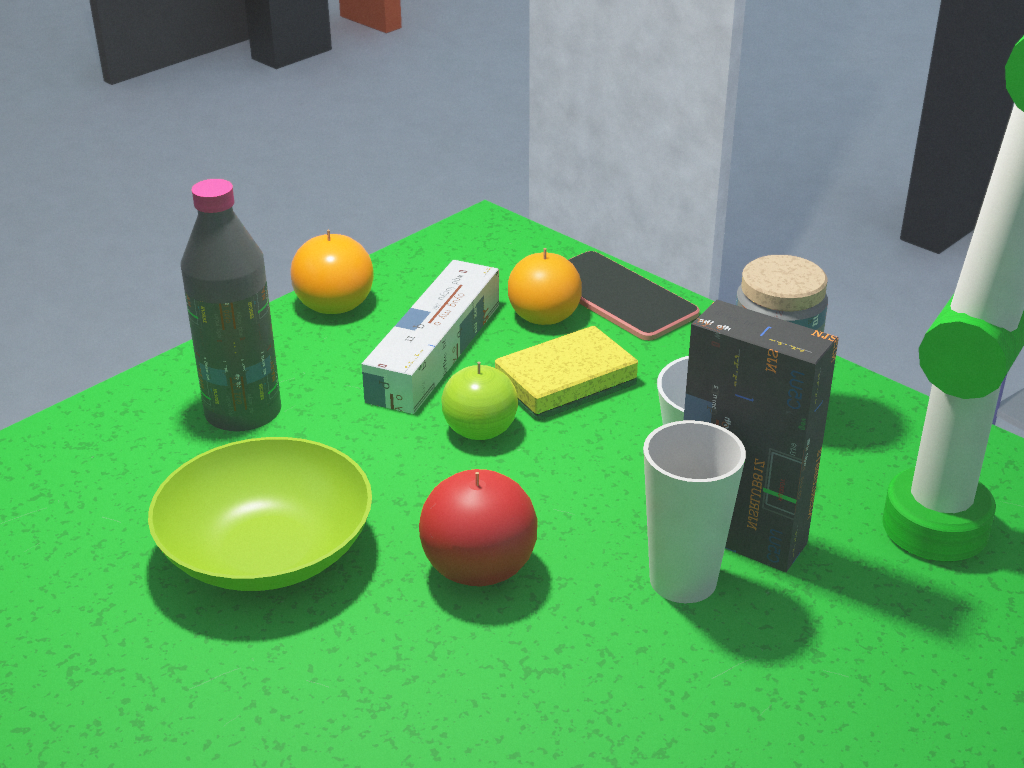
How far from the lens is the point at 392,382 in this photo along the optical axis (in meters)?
1.140

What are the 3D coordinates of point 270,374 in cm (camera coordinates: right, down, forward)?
(-19.4, -0.8, 112.5)

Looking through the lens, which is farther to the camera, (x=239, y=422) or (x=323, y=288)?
(x=323, y=288)

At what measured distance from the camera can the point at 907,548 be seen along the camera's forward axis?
1.003 meters

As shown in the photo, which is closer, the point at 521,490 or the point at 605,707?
the point at 605,707

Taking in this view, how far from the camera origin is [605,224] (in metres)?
2.691

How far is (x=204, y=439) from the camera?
1.124 m

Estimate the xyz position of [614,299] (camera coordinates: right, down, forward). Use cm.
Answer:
(9.4, -7.7, 128.4)

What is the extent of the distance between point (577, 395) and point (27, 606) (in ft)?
1.488

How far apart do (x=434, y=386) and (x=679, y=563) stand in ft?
1.049

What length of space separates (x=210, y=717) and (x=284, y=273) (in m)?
2.348

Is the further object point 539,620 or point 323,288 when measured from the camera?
point 323,288

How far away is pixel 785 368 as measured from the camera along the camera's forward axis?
905 mm

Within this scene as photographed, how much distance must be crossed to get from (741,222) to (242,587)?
8.449 feet

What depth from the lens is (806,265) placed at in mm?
1084

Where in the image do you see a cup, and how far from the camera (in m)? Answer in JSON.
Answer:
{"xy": [689, 505], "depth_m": 0.907}

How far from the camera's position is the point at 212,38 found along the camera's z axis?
4250 mm

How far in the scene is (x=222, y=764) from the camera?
85.3cm

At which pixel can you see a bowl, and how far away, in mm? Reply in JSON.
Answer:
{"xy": [260, 512], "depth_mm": 1042}
